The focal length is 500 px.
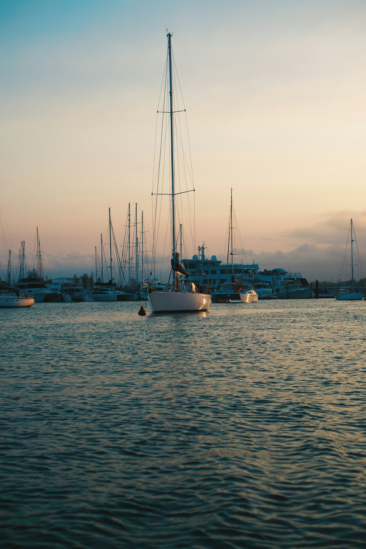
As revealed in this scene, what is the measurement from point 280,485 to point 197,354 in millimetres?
15768

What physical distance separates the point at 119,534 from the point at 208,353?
17550mm

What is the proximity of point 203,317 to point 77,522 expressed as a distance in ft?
141

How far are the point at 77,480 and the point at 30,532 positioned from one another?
1650mm

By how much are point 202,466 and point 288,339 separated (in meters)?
23.7

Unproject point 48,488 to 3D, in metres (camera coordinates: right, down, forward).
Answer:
(-2.02, 3.21, 7.47)

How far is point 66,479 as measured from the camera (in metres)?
7.82

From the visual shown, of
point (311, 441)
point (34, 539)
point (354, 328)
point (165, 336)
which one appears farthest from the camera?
point (354, 328)

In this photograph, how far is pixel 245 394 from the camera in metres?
13.9

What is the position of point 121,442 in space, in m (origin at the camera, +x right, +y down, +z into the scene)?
(-1.19, 3.26, 9.66)

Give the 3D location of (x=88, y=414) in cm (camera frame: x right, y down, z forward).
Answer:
(-226, 334, 1188)

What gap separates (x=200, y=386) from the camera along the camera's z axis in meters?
15.2

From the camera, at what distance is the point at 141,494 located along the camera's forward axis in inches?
284

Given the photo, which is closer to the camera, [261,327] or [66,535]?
[66,535]

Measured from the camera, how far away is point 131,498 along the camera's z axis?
706 centimetres

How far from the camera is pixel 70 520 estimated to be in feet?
21.1

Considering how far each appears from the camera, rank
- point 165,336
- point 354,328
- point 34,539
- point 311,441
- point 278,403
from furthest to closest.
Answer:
point 354,328 → point 165,336 → point 278,403 → point 311,441 → point 34,539

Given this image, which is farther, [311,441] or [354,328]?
[354,328]

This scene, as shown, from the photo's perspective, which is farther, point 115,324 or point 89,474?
point 115,324

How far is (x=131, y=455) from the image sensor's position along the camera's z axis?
8906 millimetres

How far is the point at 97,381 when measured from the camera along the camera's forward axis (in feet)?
53.1

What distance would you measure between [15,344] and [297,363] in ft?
55.2

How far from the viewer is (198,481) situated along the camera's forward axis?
772 cm
